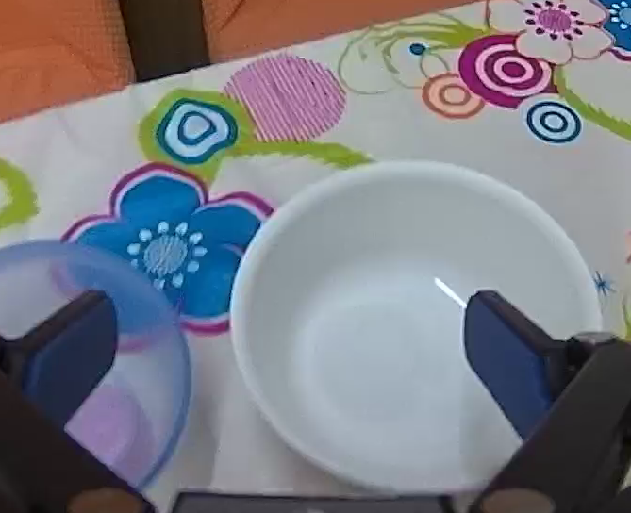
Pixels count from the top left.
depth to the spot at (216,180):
29.8cm.
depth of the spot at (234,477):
23.2cm.
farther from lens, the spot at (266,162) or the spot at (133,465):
The spot at (266,162).
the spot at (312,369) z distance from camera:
25.4cm.
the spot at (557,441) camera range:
7.8cm.
